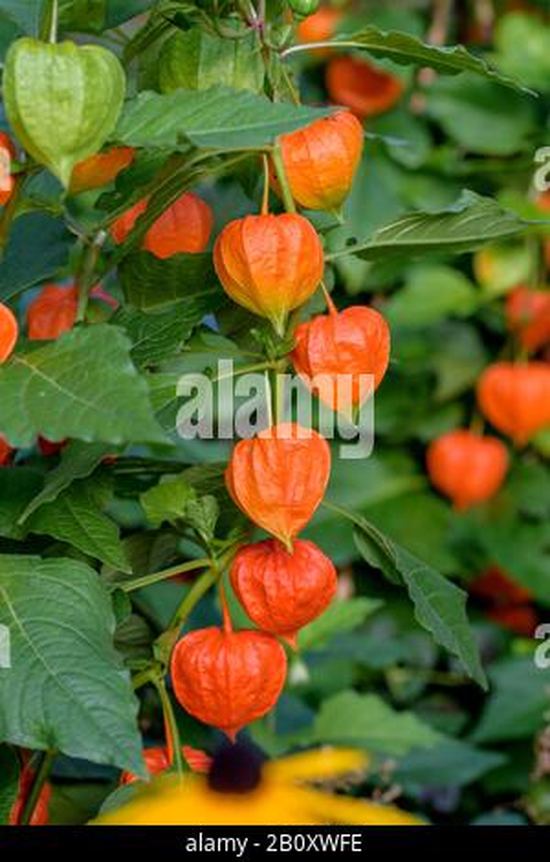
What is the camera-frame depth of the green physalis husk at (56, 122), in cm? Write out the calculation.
Edge pixels: (65, 41), (65, 188)
Actual size across the view ≈ 5.6 cm
Size in the image = 188 - 41 = 147 px
Focal length ≈ 2990 px
Depth = focal length × actual size / size in the image = 2990 × 5.6 / 147 = 113.9 cm
